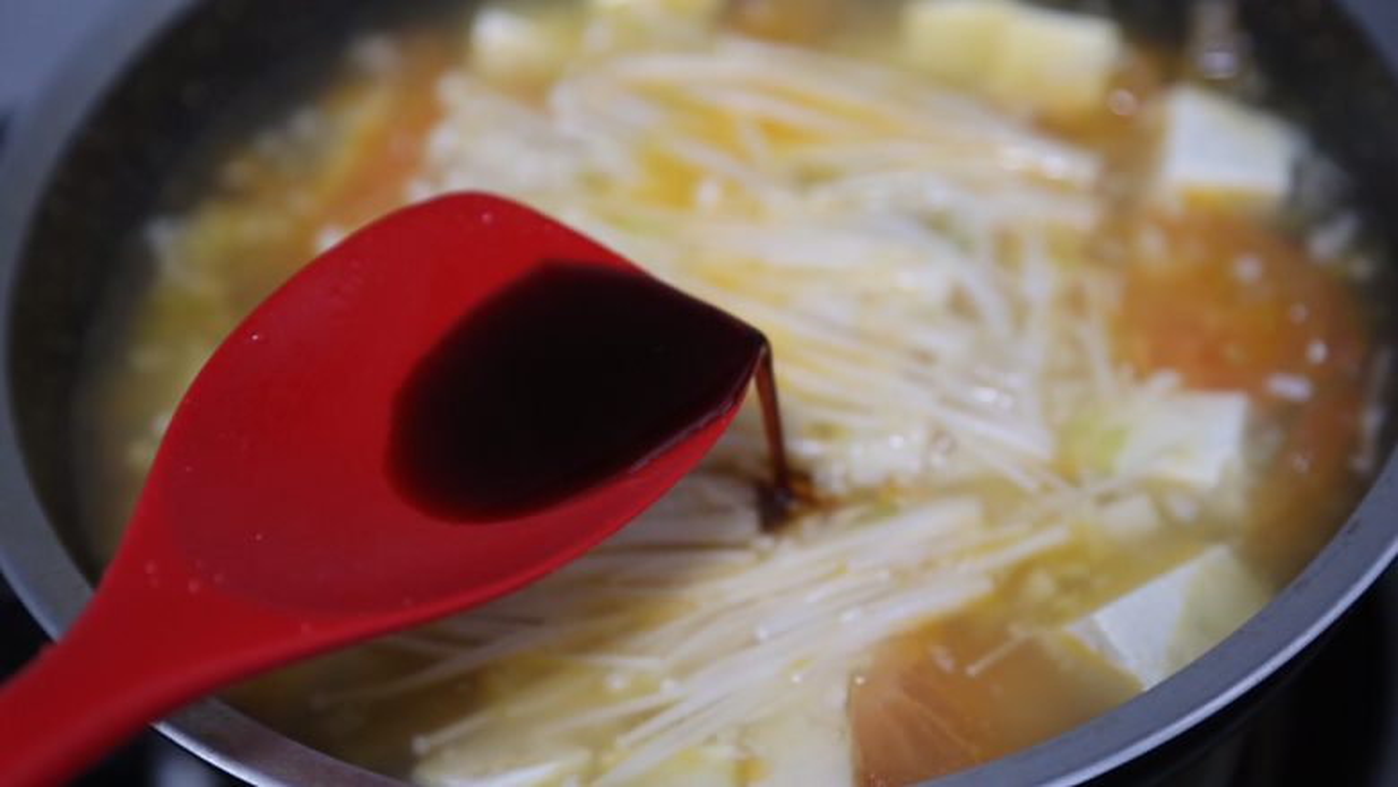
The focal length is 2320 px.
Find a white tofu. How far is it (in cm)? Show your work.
Position in the image: (1173, 615)
Edges: (1094, 651), (1257, 578)
Apparent span = √((1257 − 1094)² + (651 − 578)²) = 179 px
True span ≈ 2.8 cm
Depth = focal length × true span / apparent span = 2320 × 2.8 / 179 = 36.3 cm
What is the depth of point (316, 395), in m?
0.352
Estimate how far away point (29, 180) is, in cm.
39.2
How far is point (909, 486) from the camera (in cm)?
38.8
